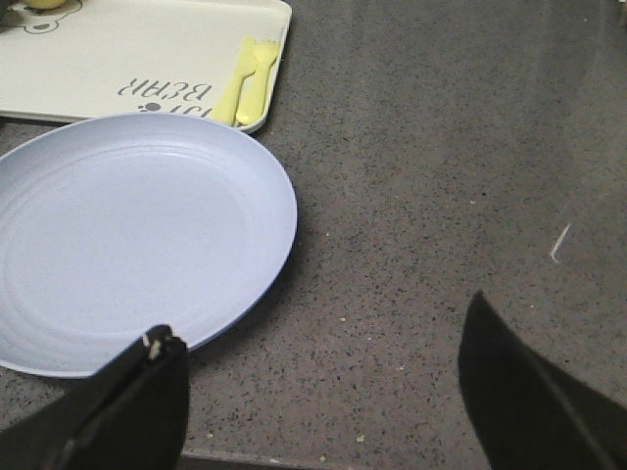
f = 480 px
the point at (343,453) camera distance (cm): 25.2
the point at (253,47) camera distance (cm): 51.4
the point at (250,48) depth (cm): 51.3
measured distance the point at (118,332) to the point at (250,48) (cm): 33.8
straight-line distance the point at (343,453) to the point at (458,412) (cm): 6.8
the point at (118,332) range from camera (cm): 29.4
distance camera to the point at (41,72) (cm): 47.3
